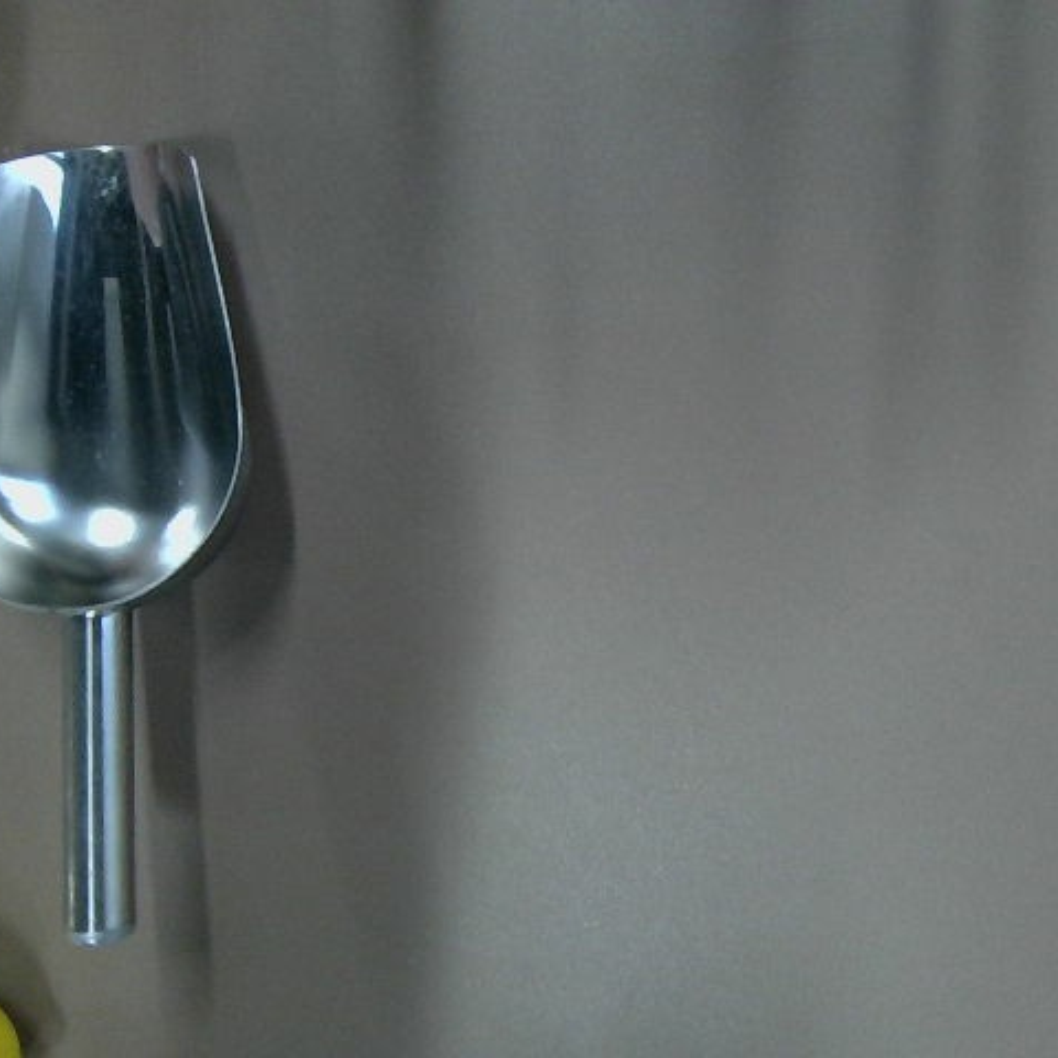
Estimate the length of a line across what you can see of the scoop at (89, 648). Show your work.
Actual size ≈ 23.5 cm
Edges: (69, 151), (101, 942)
Size in pixels = sqrt((101 - 69)^2 + (942 - 151)^2) = 792 px
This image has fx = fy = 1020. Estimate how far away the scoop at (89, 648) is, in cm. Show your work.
Depth = focal length * actual size / size in pixels = 1020 * 23.5 / 792 = 30.3 cm
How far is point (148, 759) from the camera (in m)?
0.345
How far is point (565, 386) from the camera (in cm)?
32.5
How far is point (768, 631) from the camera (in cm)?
32.8
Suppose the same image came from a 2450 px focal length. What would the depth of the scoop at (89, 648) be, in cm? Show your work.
Depth = focal length * actual size / size in pixels = 2450 * 23.5 / 792 = 72.7 cm
